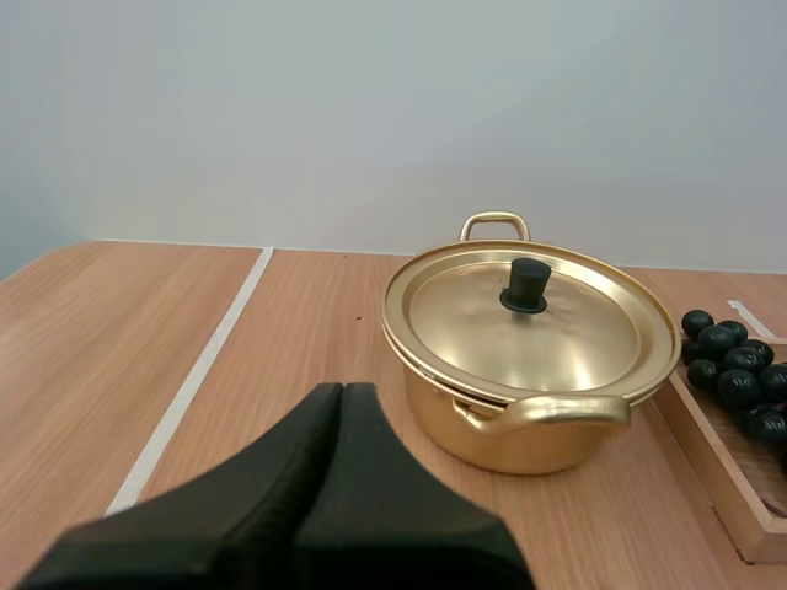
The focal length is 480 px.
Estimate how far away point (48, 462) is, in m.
0.26
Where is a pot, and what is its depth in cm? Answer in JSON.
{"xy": [529, 343], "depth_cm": 25.4}
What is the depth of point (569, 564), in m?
0.23
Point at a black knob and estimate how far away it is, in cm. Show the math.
Pixel: (523, 295)
Endpoints: (522, 311), (528, 258)
Size in the image = √((528 − 522)² + (311 − 258)²) = 53 px
True size ≈ 3.1 cm
Distance from the camera = focal length × true size / size in the image = 480 × 3.1 / 53 = 28.1 cm
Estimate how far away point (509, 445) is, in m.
0.24
